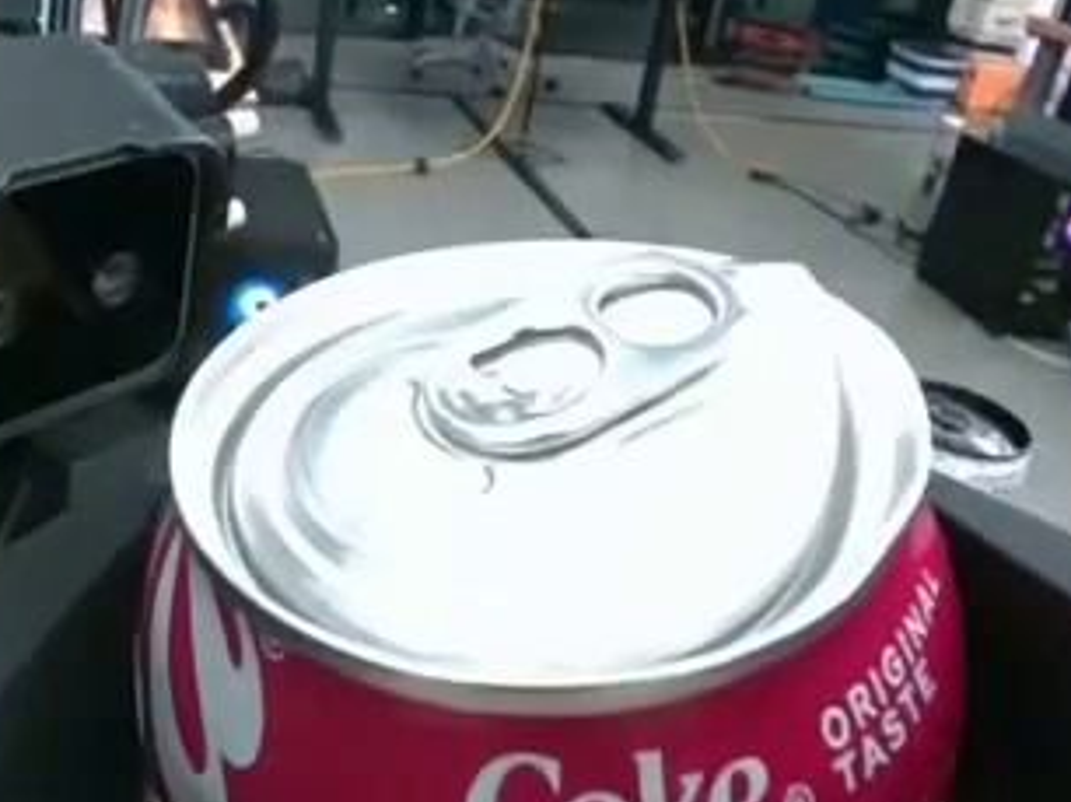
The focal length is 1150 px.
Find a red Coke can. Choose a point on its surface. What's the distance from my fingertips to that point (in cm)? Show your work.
Where the fingertips would meet: at (557, 527), depth ≈ 10.9 cm
Red Coke can: at (558, 656), depth ≈ 7.1 cm
Forward = object depth − fingertip depth = 7.1 − 10.9 = -3.8 cm
Right of the fingertips ≈ -0.4 cm
Down from the fingertips ≈ 0.2 cm
Total distance = √(forward² + right² + down²) = √((-3.8)² + (-0.4)² + 0.2²) = 3.8 cm
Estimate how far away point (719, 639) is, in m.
0.072
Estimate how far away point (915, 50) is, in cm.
496.9
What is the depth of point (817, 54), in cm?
498.1
